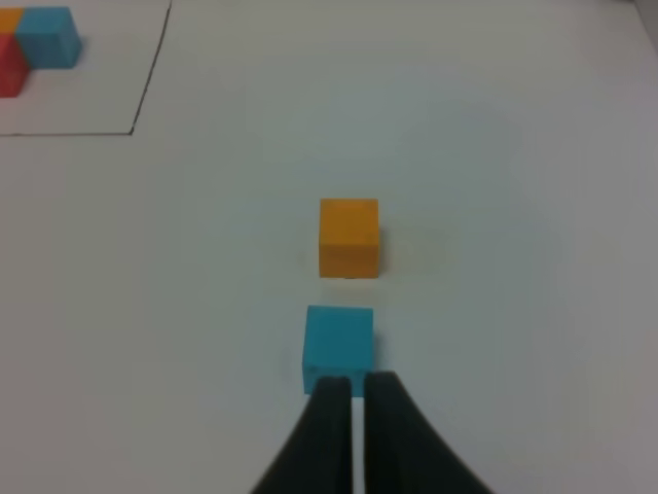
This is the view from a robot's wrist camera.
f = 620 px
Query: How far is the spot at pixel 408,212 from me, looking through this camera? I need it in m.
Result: approximately 0.480m
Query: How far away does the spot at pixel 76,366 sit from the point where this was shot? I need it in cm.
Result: approximately 39.9cm
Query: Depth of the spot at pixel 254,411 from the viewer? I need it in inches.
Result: approximately 15.0in
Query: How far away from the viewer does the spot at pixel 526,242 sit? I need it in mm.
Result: approximately 462mm
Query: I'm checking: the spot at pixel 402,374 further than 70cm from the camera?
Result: no
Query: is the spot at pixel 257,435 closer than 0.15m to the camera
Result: no
